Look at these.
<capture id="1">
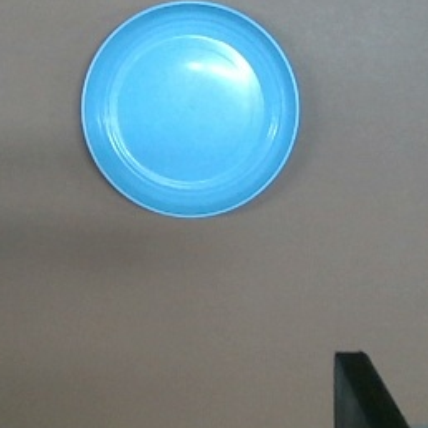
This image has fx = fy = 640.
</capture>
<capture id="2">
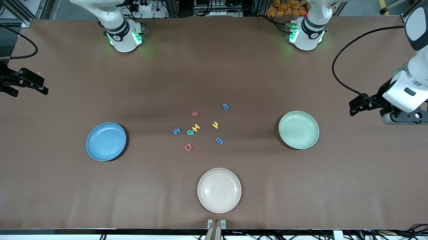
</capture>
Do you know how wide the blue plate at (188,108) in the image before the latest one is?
0.199 metres
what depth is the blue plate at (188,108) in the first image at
0.603 metres
